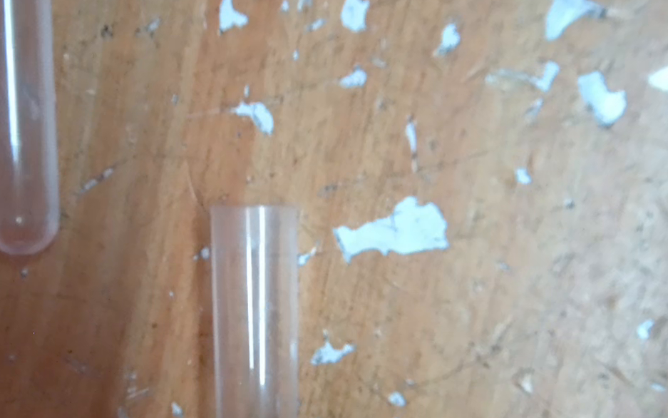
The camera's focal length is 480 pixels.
How far is the surface at (490,103) from where the picture was taken?
The range from the camera to the surface at (490,103) is 9.0cm.
At what distance from the camera does the surface at (51,317) appear?
The estimated depth of the surface at (51,317) from the camera is 9.1cm.
Work out how far the surface at (96,200) is from the camera's viewpoint.
Judging by eye, the surface at (96,200) is 9.1cm from the camera.
How far off is the surface at (237,115) from whoever took this picture?
The camera is separated from the surface at (237,115) by 9.1cm.
